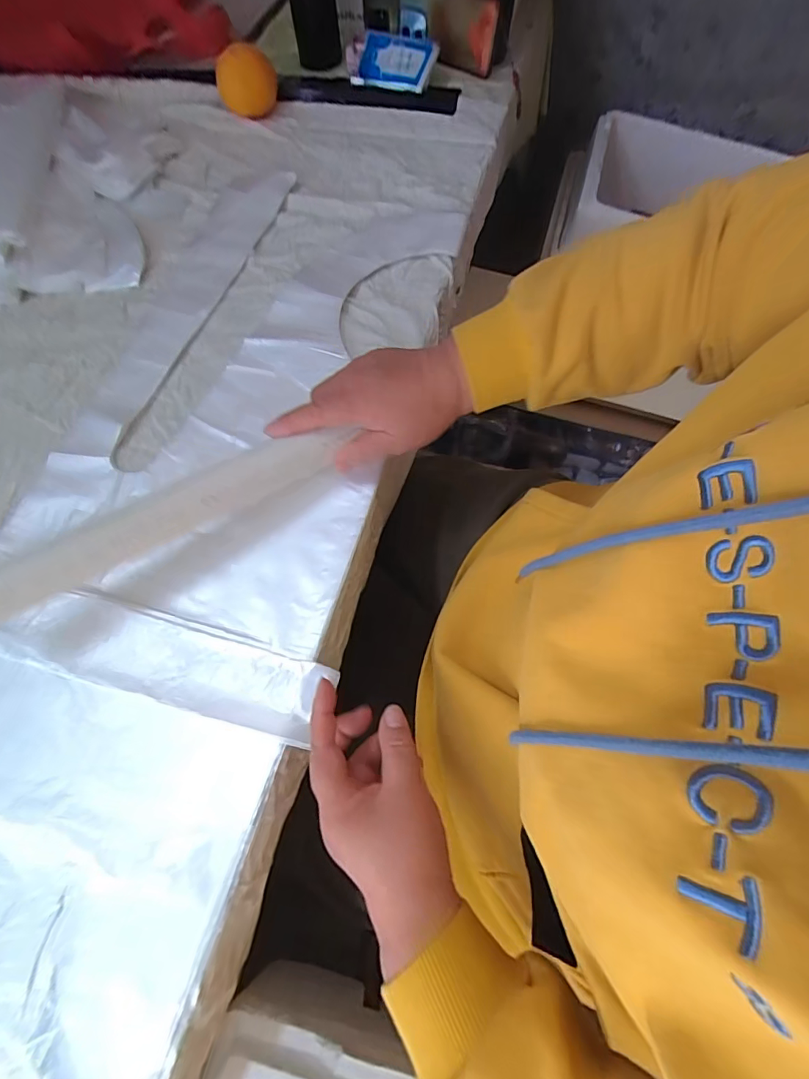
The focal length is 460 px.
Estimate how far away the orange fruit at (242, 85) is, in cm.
60.7
